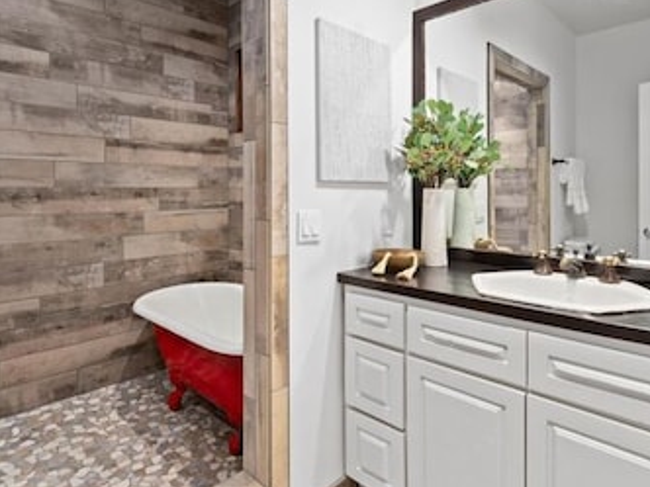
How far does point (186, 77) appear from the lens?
3167mm

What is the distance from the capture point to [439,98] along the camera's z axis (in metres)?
2.27

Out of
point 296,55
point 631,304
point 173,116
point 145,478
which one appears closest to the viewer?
point 631,304

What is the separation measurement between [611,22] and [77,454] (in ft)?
9.45

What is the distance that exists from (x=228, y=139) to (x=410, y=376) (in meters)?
2.31

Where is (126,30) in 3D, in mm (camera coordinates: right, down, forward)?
(-1222, -1316, 2810)

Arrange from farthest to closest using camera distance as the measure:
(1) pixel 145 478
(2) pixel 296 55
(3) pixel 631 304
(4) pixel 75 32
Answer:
1. (4) pixel 75 32
2. (1) pixel 145 478
3. (2) pixel 296 55
4. (3) pixel 631 304

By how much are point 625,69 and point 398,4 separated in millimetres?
994

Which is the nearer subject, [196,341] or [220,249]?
[196,341]

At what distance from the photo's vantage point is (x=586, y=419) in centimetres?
138

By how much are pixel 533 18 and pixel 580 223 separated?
87 cm

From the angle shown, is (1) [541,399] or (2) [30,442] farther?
(2) [30,442]

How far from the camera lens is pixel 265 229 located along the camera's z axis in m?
1.72

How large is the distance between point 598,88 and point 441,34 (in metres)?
0.73

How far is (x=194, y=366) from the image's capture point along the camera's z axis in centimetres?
249

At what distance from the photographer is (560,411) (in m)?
1.43

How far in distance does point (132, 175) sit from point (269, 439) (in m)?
1.89

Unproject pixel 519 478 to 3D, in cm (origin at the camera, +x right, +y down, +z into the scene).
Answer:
(56, 67, 154)

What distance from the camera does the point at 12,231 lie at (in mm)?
2500

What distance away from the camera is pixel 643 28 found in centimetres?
173

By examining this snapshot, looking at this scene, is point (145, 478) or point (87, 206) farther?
point (87, 206)

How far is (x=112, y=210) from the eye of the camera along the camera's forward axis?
2893mm

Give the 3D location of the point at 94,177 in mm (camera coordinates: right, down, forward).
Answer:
(-1356, -405, 2788)
